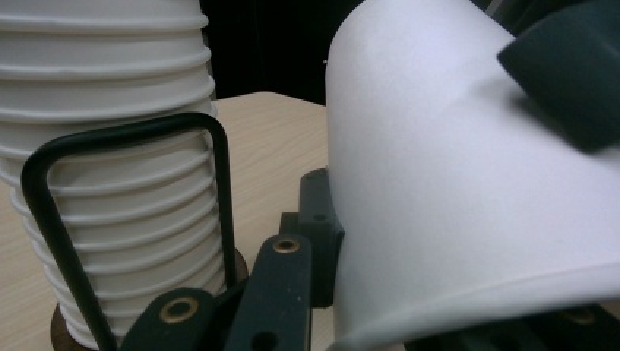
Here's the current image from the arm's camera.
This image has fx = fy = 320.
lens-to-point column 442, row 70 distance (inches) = 3.1
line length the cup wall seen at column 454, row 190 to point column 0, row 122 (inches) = 5.3
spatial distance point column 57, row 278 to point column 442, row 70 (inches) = 6.7
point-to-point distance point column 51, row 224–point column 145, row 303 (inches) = 2.2
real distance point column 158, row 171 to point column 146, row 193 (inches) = 0.4
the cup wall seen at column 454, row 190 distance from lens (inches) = 2.4
